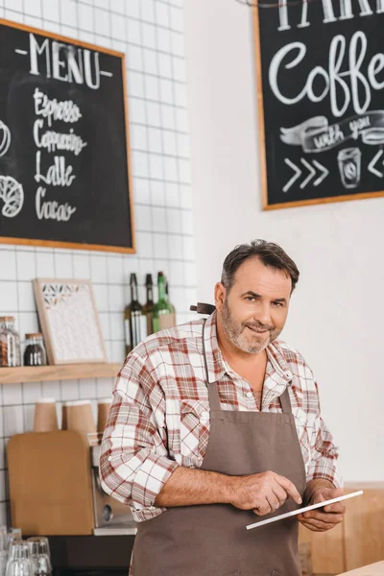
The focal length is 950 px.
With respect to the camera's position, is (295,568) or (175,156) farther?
(175,156)

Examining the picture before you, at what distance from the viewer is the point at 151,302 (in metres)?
4.54

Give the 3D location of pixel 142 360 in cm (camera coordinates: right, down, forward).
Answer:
(-13, 19, 242)

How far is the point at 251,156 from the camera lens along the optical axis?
4781mm

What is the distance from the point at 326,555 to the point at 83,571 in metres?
0.96

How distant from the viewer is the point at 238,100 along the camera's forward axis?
4.84 meters

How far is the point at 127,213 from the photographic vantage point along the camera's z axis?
14.8 feet

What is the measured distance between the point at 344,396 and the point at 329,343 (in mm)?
261

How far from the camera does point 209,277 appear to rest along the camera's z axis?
4898 millimetres

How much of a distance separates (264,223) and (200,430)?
2.41 meters

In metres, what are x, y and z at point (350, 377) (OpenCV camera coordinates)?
(0.74, 0.42, 4.43)

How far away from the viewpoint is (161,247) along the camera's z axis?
4742 mm

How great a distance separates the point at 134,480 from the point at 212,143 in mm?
2945

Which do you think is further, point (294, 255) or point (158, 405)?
point (294, 255)

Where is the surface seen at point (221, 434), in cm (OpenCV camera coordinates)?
(8, 38, 243)

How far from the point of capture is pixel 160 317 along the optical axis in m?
4.49

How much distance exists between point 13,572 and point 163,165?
7.57 feet

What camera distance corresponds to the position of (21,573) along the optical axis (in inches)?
126

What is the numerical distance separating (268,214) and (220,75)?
2.64 feet

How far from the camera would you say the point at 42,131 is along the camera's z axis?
13.5ft
